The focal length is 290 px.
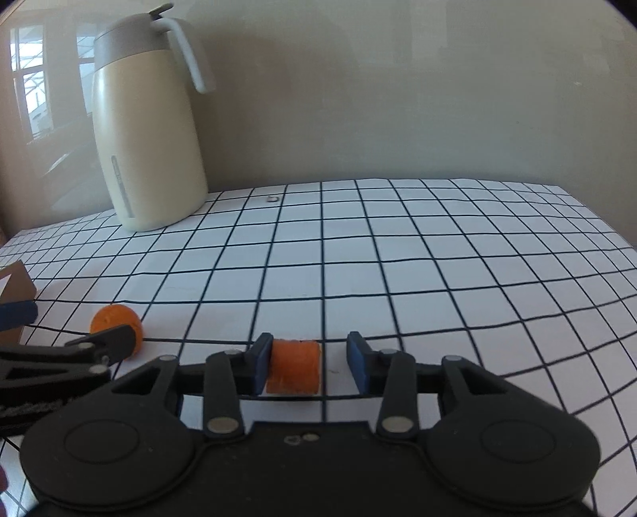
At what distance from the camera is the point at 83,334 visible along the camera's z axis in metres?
0.189

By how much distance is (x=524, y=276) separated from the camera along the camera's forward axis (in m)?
0.203

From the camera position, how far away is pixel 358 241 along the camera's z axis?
26.2 cm

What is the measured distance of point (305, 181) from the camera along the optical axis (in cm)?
40.6

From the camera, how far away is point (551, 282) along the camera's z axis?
19.2cm

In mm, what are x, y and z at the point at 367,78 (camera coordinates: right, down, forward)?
(73, -249, 321)

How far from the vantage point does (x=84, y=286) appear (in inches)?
9.51

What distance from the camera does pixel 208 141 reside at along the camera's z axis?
37.2 cm

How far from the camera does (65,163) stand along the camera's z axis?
37.2cm

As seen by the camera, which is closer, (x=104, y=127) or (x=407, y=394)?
(x=407, y=394)

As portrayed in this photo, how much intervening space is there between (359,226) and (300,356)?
0.621 feet

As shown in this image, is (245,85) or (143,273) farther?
(245,85)

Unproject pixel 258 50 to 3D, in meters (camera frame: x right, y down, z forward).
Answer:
(-0.068, -0.283, 0.301)

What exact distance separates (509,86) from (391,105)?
195 mm

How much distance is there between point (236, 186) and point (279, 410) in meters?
0.346

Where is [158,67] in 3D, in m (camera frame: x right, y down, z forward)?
(-0.165, -0.220, 0.234)

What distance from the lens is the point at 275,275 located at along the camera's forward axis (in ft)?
0.762

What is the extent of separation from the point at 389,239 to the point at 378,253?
27 millimetres

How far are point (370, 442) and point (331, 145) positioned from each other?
1.257 feet

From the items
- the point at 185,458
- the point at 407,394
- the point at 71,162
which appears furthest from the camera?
the point at 71,162

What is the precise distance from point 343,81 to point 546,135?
0.341 meters

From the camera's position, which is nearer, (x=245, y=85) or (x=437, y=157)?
(x=245, y=85)

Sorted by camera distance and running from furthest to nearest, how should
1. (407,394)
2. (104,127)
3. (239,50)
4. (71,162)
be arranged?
1. (71,162)
2. (239,50)
3. (104,127)
4. (407,394)
